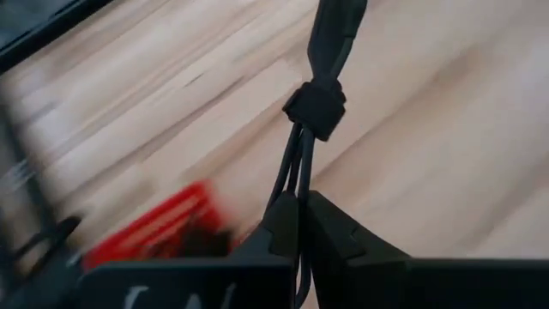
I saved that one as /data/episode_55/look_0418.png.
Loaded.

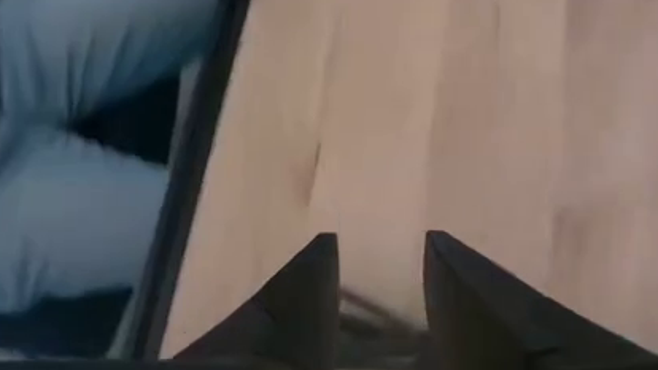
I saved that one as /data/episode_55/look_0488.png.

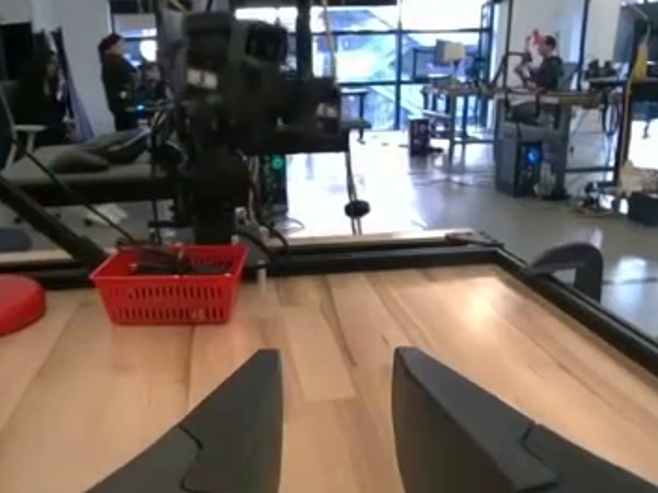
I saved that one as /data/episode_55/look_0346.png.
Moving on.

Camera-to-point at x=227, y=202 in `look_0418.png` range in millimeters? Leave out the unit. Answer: 281
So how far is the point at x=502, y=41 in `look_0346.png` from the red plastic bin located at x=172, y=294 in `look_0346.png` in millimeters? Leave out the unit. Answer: 5404
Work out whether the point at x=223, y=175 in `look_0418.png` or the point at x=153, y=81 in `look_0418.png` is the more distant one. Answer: point at x=153, y=81 in `look_0418.png`
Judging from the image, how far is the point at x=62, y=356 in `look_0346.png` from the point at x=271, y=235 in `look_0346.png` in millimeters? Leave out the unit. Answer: 329
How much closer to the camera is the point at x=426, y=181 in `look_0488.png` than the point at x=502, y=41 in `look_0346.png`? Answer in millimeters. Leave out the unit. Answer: 5220
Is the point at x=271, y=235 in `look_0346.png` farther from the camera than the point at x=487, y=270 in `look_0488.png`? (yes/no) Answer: yes
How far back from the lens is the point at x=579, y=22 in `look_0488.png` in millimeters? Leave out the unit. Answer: 186
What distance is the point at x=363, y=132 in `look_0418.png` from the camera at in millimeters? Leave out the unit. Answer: 286
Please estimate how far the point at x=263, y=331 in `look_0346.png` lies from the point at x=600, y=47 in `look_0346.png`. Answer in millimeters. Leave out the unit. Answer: 5424
